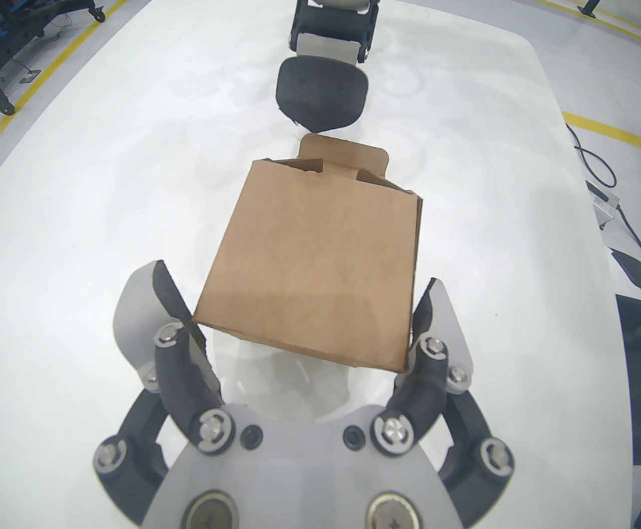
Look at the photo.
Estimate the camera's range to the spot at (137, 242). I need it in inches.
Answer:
~7.3 in
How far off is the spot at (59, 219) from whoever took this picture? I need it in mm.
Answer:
~190 mm
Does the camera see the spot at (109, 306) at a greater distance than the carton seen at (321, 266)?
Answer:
yes
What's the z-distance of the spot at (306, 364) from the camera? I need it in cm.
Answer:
~15.9 cm
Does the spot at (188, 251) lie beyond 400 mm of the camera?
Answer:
no
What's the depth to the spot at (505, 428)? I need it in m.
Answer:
~0.149 m
